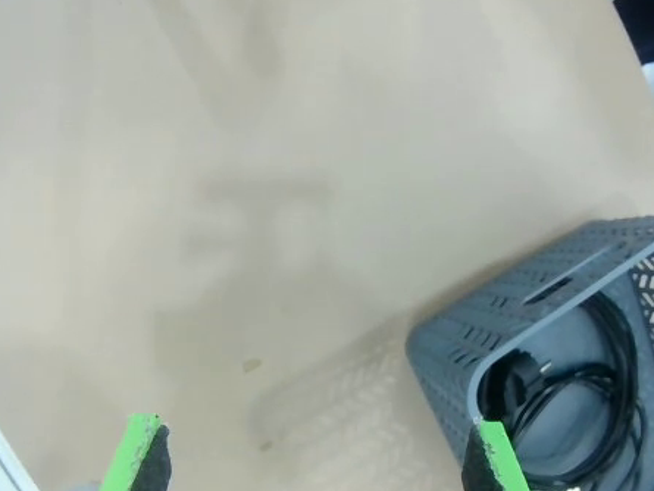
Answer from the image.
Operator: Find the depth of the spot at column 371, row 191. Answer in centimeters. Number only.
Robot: 36.0
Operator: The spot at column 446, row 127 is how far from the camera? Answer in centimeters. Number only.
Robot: 36.9
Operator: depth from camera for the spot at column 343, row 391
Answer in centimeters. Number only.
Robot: 36.1
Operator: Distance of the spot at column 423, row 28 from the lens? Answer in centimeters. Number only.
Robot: 36.4
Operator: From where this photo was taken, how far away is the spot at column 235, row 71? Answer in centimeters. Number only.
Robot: 34.2
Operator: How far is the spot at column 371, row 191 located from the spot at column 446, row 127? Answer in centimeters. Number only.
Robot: 7.3
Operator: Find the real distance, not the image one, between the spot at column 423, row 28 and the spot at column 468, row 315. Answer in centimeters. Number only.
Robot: 20.7
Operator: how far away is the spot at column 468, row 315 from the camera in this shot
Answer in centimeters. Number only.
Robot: 32.8
